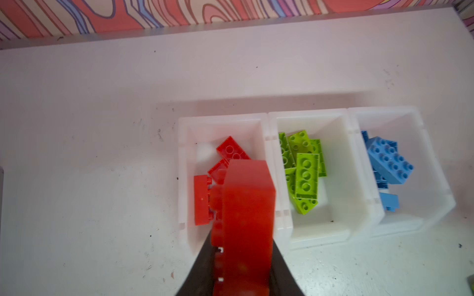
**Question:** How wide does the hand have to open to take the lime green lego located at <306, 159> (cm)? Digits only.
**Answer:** 3.3

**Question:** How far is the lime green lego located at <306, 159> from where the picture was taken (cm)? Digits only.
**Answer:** 24.9

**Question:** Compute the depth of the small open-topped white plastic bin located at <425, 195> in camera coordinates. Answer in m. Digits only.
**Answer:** 0.249

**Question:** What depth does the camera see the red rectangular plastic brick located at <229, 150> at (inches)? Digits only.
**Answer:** 10.8

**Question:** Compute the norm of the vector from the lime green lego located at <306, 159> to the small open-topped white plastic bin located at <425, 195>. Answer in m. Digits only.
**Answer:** 0.185

